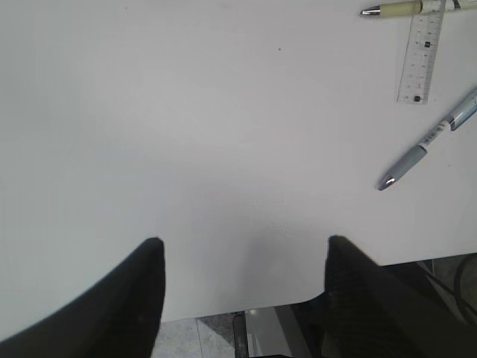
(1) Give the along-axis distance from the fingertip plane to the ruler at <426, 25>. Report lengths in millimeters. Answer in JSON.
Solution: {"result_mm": 276}
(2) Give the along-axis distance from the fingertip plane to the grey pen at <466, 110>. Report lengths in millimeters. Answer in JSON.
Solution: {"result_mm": 247}
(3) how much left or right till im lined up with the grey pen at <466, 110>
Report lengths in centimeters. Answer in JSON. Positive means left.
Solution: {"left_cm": -21.1}
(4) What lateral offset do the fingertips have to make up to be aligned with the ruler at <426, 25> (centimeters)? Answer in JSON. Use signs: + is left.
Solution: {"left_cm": -17.4}
